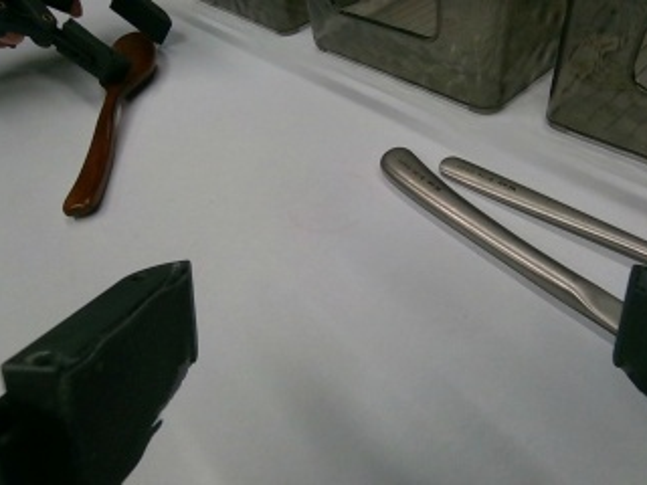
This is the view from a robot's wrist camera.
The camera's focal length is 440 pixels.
Operator: camera-to-surface at (x=492, y=346) minus camera-to-surface at (x=124, y=405)? Use m.
Robot: 0.074 m
Operator: Quick check: how far is the surface at (x=180, y=33) from the surface at (x=615, y=47)? Use m.
Robot: 0.315 m
Operator: Say whether the surface at (x=338, y=91) is located less than 0.5 m from the camera that shot this.
Robot: Yes
Operator: What depth would a depth sensor at the camera report for the surface at (x=89, y=41)? Use m.
Robot: 0.280 m
Operator: Say whether the surface at (x=615, y=47) is located less than 0.09 m from the camera that shot this.
Robot: No
